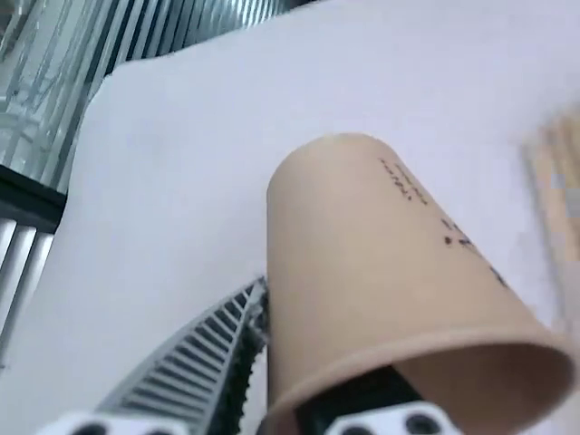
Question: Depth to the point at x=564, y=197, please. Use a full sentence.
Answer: The estimated depth of the point at x=564, y=197 from the camera is 9.7 inches.

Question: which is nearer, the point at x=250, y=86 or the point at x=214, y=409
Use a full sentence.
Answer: In the depth comparison of the point at x=250, y=86 and the point at x=214, y=409, the closer one is the point at x=214, y=409.

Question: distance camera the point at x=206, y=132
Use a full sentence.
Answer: From the lens, the point at x=206, y=132 is about 16.4 inches away.

